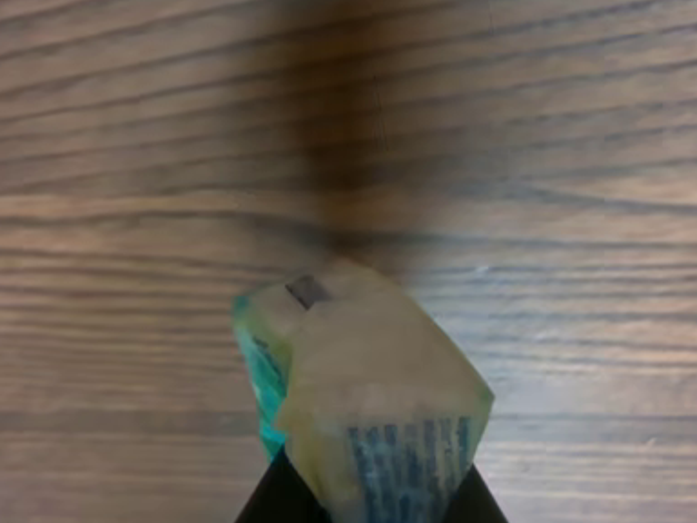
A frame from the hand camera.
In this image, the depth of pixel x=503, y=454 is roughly 7.1 in.
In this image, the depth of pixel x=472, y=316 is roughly 6.3 in.
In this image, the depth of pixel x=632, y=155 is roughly 5.3 in.
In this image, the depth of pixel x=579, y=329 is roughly 6.2 in.
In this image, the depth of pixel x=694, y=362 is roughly 6.2 in.
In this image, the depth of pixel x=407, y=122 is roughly 5.4 in.
